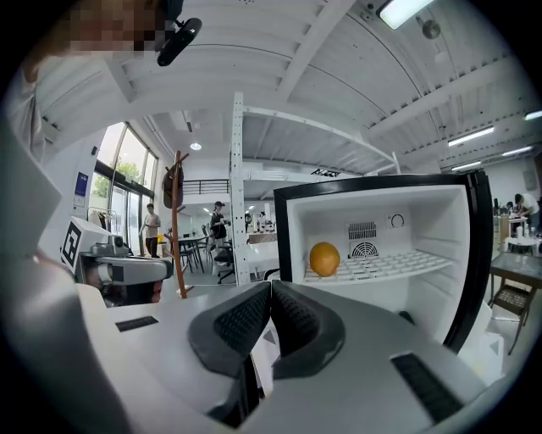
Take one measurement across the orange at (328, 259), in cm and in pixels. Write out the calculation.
Actual span ≈ 6.4 cm
Endpoints: (309, 259), (340, 259)
Span in the image = 340 − 309 = 31 px
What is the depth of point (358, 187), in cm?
17.1
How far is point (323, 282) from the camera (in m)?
0.219
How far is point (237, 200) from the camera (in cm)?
54.5
